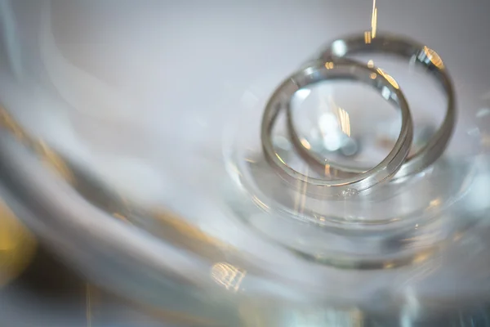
### How wide is the wedding ring at (410,55) from the gripper's point of view, in centimetres? Roughly is fine. Spell it out.
two centimetres

